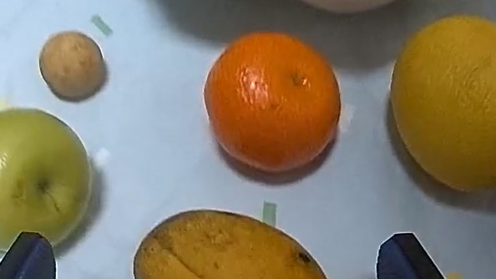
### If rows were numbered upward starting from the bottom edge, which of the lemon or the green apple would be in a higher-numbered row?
The lemon

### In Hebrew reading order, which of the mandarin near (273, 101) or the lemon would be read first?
The lemon

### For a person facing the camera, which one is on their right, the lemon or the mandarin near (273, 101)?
The mandarin

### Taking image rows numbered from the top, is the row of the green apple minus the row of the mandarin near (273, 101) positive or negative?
Positive

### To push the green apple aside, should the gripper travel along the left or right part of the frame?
Left

